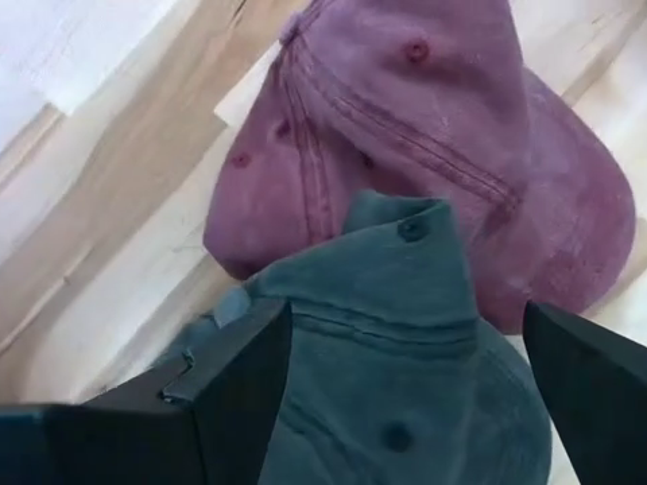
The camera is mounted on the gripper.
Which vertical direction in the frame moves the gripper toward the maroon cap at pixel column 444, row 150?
Up.
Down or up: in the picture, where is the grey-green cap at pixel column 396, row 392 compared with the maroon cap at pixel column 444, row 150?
Down.
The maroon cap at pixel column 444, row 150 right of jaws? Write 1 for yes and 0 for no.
1
